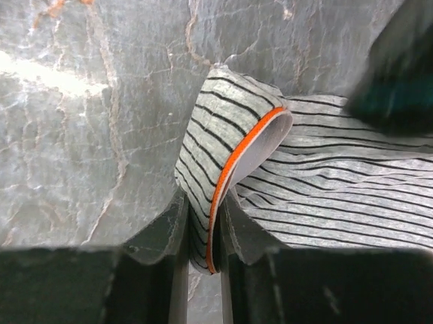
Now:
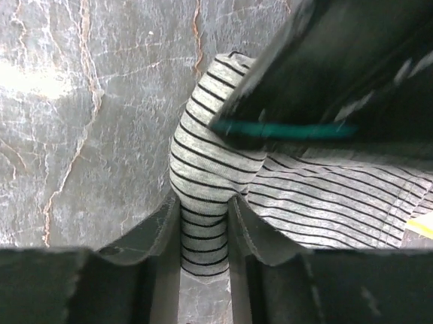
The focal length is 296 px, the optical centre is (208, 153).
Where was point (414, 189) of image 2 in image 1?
hidden
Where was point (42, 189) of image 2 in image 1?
[73, 238]
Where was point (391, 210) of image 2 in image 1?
hidden
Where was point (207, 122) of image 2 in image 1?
moved
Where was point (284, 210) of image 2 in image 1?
hidden
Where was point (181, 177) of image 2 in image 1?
moved
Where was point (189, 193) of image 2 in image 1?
moved
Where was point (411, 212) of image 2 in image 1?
hidden
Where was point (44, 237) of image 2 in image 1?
hidden
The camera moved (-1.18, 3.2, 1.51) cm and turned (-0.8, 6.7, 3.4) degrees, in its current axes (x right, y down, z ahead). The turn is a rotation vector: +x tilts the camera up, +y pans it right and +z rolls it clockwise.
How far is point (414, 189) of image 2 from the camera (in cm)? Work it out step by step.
Match in image 1: hidden, so can't triangulate
Estimated depth ≈ 17.7 cm
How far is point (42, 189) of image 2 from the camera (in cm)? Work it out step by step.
Match in image 1: (73, 238)
Lens distortion: small
Corrected for the turn = (73, 238) rotated by (0.8, -6.7, -3.4) degrees = (35, 248)
Disparity in y = 248 - 189 = 59 px
Pixels from centre = 248 - 153 = 95 px
Depth = (focal length × move down - pixels from centre × move ahead) / disparity = (296 × 3.2 - 95 × 1.51) / 59 = (947.2 - 143.45) / 59 = 803.75 / 59 = 13.6 cm
